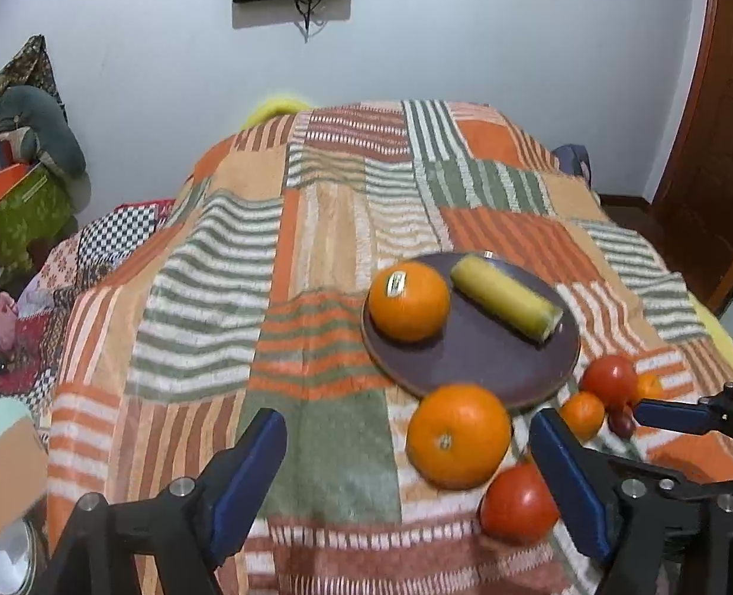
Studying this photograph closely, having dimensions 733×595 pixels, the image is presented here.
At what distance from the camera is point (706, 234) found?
4.340 ft

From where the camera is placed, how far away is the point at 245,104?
115.1 centimetres

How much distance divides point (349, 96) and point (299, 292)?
114.6 centimetres

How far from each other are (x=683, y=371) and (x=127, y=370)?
20.35 inches

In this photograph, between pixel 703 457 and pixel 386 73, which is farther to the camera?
pixel 386 73

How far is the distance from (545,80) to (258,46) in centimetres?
117.0

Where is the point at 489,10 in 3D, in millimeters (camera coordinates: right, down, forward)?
(424, -1116, 1011)

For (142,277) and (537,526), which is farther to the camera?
(142,277)

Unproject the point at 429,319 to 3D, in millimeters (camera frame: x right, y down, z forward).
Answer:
(48, 17, 275)

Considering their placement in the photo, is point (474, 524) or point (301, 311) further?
point (301, 311)

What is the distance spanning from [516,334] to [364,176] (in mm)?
318

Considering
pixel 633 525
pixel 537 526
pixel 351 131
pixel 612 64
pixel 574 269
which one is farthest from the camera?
pixel 612 64

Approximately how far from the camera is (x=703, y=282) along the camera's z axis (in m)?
1.325

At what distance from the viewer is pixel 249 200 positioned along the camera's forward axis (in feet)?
1.492

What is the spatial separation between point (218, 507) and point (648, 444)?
29.0cm

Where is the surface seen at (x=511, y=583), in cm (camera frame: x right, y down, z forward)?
(7.5, 15.8, 14.2)

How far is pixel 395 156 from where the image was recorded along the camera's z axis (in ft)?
1.826

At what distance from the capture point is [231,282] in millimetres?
360

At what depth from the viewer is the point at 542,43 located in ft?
3.648

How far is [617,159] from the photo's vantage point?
61.52 inches

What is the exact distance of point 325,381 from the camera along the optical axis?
0.272 metres

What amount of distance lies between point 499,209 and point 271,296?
336 millimetres

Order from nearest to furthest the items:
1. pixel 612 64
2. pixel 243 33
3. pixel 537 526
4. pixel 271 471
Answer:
pixel 271 471 → pixel 537 526 → pixel 243 33 → pixel 612 64
